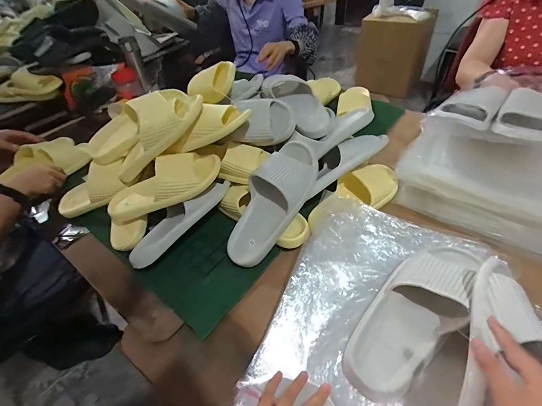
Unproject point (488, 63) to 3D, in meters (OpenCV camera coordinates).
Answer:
(0.624, -0.401, 0.828)

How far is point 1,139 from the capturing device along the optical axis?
0.825m

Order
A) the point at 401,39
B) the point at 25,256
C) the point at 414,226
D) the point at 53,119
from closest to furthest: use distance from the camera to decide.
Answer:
the point at 414,226 < the point at 25,256 < the point at 53,119 < the point at 401,39

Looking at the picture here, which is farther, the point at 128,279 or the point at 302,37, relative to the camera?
the point at 302,37

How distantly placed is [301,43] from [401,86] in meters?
1.300

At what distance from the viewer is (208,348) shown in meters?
0.470

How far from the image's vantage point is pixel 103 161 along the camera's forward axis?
0.642m

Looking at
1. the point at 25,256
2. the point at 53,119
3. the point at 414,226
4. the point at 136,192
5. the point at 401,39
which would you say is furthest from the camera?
the point at 401,39

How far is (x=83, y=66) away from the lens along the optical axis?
0.991m

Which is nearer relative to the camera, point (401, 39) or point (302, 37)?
point (302, 37)

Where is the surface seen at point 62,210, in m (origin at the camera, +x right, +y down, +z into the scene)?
(-0.496, 0.018, 0.687)

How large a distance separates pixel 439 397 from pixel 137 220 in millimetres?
578

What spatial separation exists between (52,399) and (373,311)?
1.160 m

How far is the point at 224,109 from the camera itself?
0.580m

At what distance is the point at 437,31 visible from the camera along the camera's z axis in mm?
1946

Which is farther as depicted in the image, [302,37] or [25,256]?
[302,37]

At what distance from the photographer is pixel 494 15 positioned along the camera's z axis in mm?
802

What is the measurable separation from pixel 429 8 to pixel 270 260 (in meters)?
2.154

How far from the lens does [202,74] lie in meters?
0.684

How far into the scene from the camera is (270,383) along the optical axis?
1.340ft

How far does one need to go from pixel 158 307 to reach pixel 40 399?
34.60 inches

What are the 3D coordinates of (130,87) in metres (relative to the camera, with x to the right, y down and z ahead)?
(-0.526, -0.435, 1.084)

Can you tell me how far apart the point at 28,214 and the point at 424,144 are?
0.969 metres
